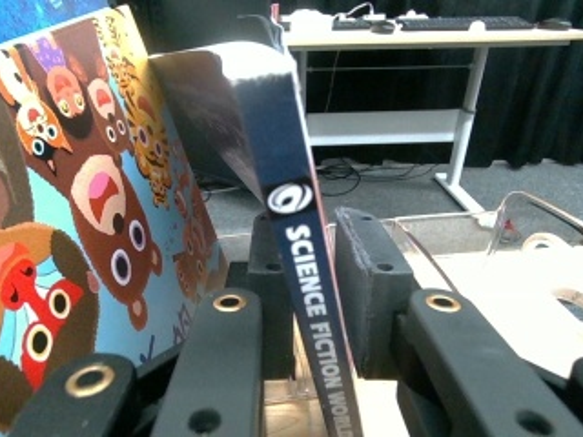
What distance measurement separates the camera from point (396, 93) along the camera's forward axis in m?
1.852

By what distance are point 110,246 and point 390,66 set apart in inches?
73.69

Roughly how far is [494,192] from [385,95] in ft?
2.375

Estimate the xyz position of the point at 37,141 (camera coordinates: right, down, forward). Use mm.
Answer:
(-61, -19, 92)

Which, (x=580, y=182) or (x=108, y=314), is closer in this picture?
(x=108, y=314)

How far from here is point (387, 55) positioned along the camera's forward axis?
175.9 centimetres

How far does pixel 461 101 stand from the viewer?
1.882 metres

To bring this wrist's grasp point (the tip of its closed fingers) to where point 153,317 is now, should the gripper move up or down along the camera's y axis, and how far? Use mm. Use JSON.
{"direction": "down", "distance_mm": 28}

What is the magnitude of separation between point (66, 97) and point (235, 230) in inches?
62.14

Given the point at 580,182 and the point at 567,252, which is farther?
the point at 580,182

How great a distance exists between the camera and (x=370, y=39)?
1247mm

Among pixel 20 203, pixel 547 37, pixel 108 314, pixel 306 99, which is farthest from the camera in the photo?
pixel 306 99

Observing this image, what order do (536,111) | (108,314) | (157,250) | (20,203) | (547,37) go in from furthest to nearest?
(536,111) → (547,37) → (157,250) → (108,314) → (20,203)

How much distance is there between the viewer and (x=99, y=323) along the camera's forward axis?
105mm

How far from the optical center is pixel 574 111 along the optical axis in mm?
2165

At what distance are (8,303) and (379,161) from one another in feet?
7.127

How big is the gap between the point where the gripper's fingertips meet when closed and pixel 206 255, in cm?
11.2

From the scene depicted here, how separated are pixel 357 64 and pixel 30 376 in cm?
187.4

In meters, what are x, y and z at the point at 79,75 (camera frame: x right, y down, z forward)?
(-0.064, -0.043, 0.115)

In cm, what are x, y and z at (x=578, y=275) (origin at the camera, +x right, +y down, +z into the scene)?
(15.5, 3.1, 22.0)

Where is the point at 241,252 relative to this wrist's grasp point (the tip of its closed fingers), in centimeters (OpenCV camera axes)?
(-3.9, 1.5, 14.9)

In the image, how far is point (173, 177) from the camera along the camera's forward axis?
0.592 ft

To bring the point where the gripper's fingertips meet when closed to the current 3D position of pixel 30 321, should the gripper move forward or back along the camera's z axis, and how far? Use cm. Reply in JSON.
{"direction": "back", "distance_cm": 3.2}

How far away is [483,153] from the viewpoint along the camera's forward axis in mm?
2155

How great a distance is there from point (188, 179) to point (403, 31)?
1.333 metres

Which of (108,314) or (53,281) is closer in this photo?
(53,281)

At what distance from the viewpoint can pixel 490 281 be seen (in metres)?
0.283
